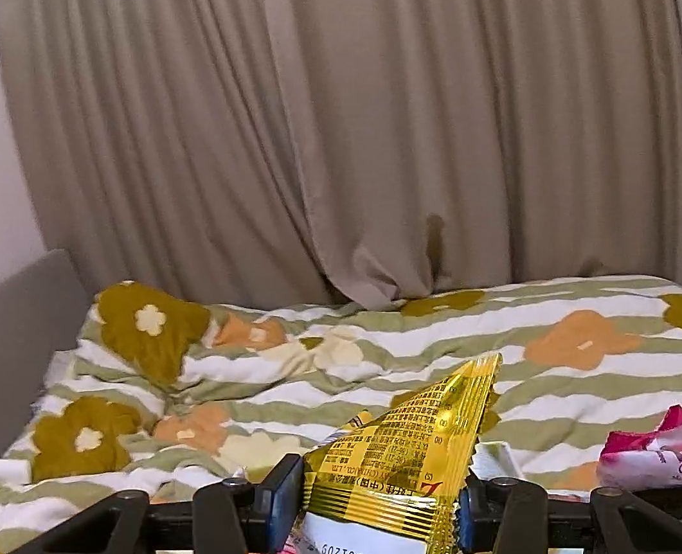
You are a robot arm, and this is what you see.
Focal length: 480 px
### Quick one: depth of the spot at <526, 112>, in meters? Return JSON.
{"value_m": 1.27}

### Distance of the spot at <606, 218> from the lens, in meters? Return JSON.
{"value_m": 1.31}

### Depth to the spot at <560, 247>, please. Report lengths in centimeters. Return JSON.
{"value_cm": 139}

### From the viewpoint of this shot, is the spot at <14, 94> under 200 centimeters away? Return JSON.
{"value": true}

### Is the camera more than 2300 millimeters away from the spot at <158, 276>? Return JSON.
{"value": false}

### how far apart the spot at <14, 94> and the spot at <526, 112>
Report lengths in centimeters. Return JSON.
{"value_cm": 163}

